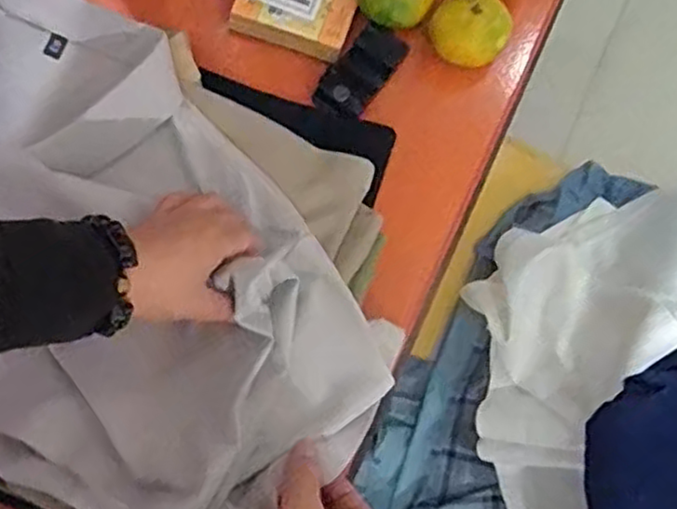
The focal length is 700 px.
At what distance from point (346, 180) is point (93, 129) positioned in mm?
189

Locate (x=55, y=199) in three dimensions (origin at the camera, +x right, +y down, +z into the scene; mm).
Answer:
(-196, -38, 475)

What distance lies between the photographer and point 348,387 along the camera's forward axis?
0.492 meters

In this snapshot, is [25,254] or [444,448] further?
[444,448]

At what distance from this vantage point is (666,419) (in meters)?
0.513

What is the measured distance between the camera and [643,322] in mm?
614

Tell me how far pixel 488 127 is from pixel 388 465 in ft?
1.171

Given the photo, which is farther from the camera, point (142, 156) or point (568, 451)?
point (568, 451)

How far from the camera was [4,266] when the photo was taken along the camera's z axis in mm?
344

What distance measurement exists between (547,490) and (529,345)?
0.443 ft

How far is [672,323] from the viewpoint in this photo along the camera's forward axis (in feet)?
1.929

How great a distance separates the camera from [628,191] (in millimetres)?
792

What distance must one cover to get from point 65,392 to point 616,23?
47.83 inches

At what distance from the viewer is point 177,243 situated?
42.6 centimetres

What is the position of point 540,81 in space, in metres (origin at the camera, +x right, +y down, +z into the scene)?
(0.351, -0.302, 1.248)

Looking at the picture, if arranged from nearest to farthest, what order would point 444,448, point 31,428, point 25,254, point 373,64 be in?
point 25,254
point 31,428
point 373,64
point 444,448

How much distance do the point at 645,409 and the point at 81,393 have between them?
0.405 m

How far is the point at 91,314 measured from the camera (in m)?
0.384

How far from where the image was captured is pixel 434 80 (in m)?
0.571

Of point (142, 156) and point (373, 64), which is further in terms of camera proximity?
point (373, 64)

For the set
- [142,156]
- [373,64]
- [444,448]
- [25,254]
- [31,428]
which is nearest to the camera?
[25,254]

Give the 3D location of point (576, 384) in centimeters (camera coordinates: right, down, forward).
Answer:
(21.6, 11.8, 65.7)

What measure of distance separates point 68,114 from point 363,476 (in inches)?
17.86
